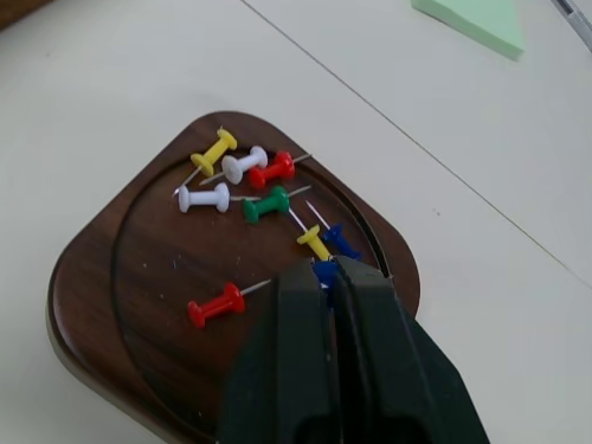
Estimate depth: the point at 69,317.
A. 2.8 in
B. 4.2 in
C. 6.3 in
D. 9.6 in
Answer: B
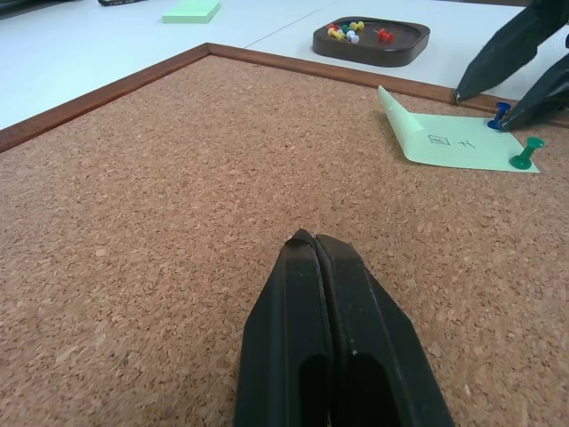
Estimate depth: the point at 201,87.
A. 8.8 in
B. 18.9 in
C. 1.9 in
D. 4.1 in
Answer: A
